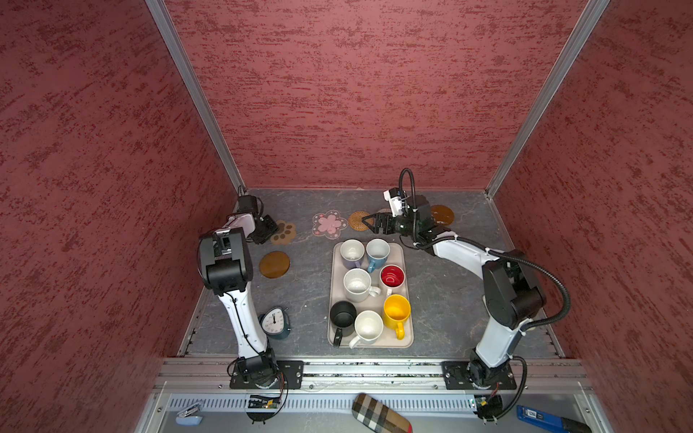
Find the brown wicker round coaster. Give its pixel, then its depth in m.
(355, 221), 1.114 m
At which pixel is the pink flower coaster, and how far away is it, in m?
(329, 224), 1.113 m
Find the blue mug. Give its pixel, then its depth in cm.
(378, 250), 95.7 cm
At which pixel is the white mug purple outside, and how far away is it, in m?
(352, 251), 0.989 m
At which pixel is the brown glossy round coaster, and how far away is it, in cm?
(441, 214), 113.6 cm
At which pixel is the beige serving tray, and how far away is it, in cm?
(369, 304), 88.8 cm
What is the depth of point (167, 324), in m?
0.796
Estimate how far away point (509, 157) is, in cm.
109.4
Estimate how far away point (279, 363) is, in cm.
77.5
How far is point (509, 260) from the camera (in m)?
0.540
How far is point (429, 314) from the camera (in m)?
0.879
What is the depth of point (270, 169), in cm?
118.8
